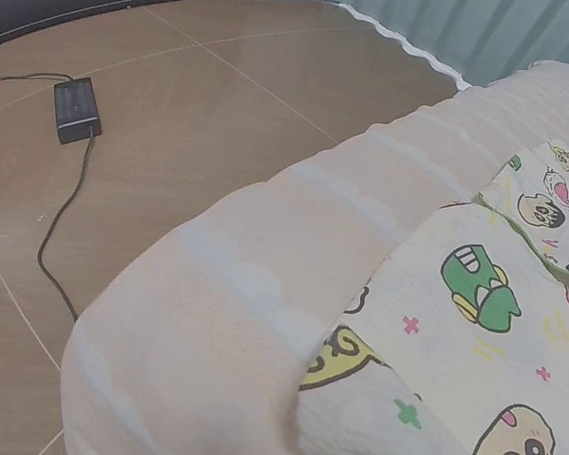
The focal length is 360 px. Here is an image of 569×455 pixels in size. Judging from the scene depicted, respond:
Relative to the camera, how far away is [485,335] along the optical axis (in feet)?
0.437

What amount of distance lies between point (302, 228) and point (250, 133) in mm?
820

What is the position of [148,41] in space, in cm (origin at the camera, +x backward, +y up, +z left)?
(-117.6, 60.4, 47.6)

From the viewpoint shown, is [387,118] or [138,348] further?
[387,118]

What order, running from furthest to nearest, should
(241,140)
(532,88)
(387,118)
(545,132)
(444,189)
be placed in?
(387,118)
(241,140)
(532,88)
(545,132)
(444,189)

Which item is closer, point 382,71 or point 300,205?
point 300,205

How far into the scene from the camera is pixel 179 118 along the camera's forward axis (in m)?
0.931

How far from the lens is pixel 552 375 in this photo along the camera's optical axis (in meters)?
0.122

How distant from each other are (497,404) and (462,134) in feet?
0.786

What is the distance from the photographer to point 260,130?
963 millimetres

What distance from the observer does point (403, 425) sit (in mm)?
90

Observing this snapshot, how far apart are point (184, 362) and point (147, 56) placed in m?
1.206

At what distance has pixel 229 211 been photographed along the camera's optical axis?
0.183 m

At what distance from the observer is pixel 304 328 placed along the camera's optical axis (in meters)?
0.130

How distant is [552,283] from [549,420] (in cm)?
8.7

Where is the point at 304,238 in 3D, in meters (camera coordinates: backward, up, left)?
(-0.167, -0.005, -0.009)

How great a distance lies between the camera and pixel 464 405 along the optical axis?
109mm

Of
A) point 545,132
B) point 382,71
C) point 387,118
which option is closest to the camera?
point 545,132

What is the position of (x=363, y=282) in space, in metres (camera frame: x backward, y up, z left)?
(-0.148, -0.023, -0.032)

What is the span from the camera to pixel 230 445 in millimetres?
108

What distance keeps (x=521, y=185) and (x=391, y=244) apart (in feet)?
0.513

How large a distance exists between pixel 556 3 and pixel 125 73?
5.300ft
